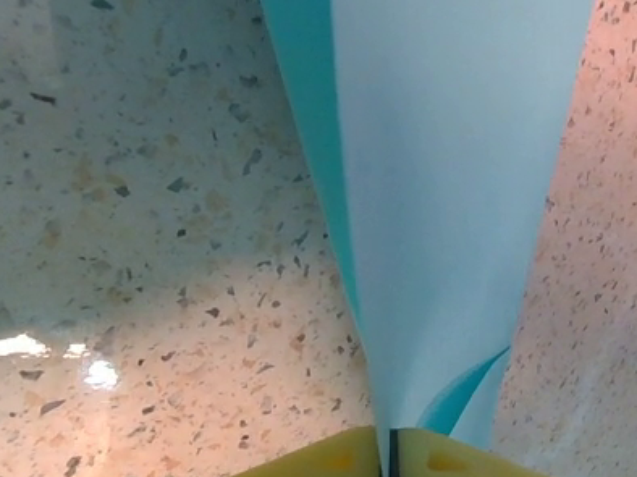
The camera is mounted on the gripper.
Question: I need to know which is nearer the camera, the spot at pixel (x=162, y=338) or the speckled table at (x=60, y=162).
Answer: The speckled table at (x=60, y=162).

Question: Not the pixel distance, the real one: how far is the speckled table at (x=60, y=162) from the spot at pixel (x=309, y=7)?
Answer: 4.5 cm.

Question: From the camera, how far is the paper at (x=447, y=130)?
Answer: 13.1 cm.

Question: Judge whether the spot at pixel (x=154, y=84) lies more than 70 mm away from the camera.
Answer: Yes.

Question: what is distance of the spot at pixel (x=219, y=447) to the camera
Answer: 13.4 cm.

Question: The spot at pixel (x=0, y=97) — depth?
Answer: 8.6 cm.

